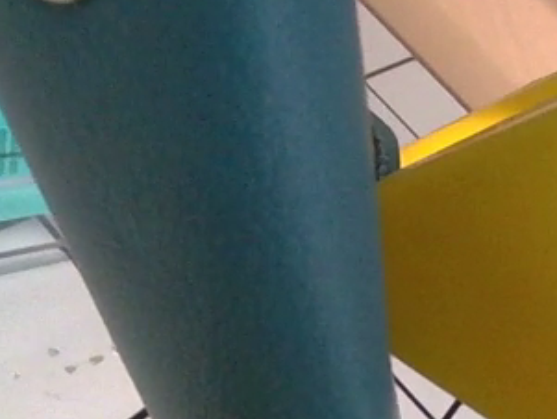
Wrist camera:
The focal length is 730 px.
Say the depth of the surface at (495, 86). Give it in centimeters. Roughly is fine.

66 cm

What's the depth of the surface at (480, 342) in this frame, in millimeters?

63 mm

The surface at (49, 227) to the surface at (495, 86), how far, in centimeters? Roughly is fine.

46 cm

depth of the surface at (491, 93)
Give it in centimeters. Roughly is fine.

66 cm

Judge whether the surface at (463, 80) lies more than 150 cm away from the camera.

No

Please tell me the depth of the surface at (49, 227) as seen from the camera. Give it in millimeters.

325 mm

